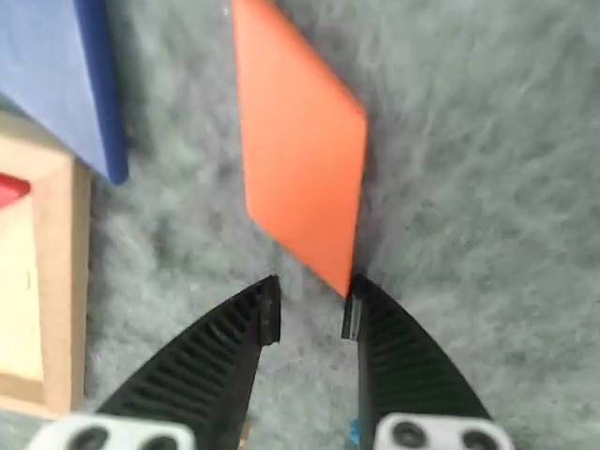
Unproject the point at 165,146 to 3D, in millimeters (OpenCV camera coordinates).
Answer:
(-33, -18, 98)

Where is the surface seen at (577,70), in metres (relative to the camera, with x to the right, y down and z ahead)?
(0.052, -0.030, 0.082)

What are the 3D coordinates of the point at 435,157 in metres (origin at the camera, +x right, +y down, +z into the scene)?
(0.028, -0.015, 0.094)

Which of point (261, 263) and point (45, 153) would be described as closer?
point (45, 153)

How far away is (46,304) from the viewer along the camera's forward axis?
119mm

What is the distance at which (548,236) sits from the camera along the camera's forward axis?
105 millimetres

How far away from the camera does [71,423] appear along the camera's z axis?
7.2 cm

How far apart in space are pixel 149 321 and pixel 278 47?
98 mm

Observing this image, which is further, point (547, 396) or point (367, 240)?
point (547, 396)

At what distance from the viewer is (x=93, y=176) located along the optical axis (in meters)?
0.104

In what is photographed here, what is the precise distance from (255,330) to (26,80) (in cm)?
7.3

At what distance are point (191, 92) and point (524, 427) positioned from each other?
0.517ft

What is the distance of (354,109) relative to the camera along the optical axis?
8.0cm

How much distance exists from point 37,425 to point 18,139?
15.0cm

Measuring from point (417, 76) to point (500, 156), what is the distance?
26 millimetres

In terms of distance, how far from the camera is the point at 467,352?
13.2 centimetres

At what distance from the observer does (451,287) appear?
117mm

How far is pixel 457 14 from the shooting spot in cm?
7.8

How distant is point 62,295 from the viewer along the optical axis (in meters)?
0.117

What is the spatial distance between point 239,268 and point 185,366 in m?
0.034

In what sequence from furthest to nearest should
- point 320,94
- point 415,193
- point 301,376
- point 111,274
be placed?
point 301,376
point 111,274
point 415,193
point 320,94

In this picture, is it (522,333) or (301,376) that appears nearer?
(522,333)

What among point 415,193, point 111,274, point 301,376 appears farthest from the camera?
point 301,376
